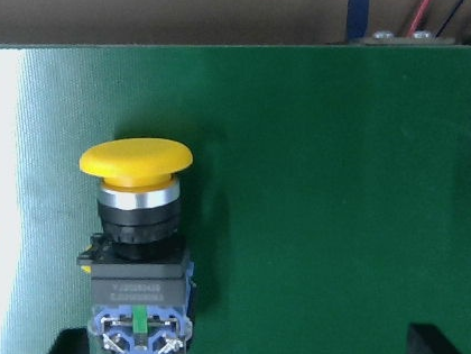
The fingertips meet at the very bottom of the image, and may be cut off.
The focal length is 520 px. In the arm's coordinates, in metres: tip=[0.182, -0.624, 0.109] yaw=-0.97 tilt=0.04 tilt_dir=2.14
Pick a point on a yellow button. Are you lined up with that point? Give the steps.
Yellow button: pixel (130, 163)
Going straight down, the gripper lands at: (241, 281)
Gap right in the picture ≈ -0.035 m
Gap up in the picture ≈ 0.053 m
Picture right, in the arm's axes = (cos(yaw), sin(yaw)) = (cos(-0.97), sin(-0.97)) = (0.565, -0.825)
Picture up, in the arm's axes = (-sin(yaw), cos(yaw)) = (0.825, 0.565)
Move = gap right · picture right + gap up · picture up = -0.035 · (0.565, -0.825) + 0.053 · (0.825, 0.565) = (0.024, 0.059) m
Goal = tip + move = (0.182, -0.624) + (0.024, 0.059) = (0.206, -0.565) m
Distance to move = √(0.024² + 0.059²) = 0.064 m
Lined up (within 0.02 m)? 0.064 ≥ 0.02, so no
